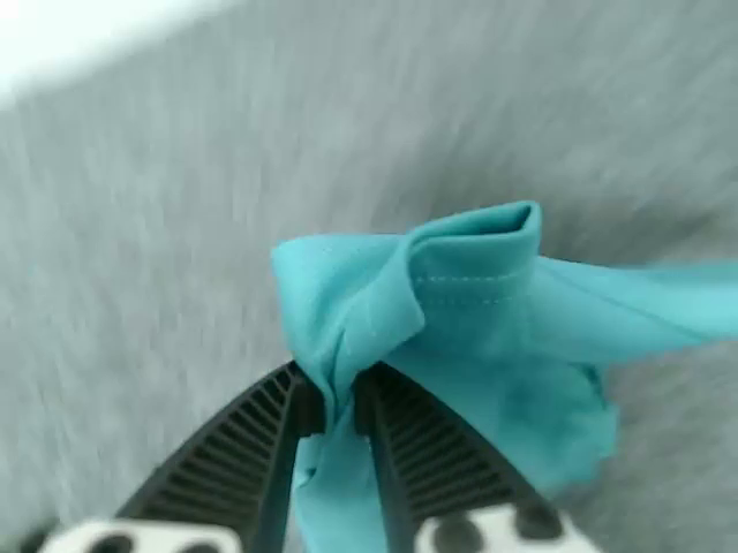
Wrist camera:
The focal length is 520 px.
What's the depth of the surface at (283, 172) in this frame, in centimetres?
About 30.2 cm.
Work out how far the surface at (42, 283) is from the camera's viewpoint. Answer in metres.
About 0.306 m.
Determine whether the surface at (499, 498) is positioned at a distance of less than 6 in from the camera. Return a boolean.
True
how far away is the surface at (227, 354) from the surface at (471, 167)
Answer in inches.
About 6.5 in.
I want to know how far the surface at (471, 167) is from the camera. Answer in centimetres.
About 28.5 cm.
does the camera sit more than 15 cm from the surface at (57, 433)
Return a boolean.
True
